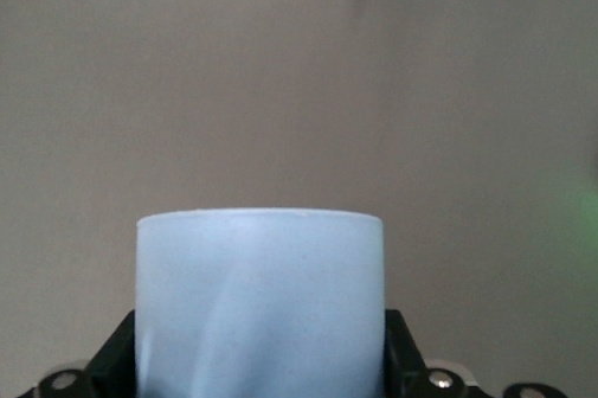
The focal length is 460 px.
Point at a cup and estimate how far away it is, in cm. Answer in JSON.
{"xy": [261, 305], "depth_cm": 11.0}
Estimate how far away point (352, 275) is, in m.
0.12
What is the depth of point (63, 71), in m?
0.47
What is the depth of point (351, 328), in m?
0.12
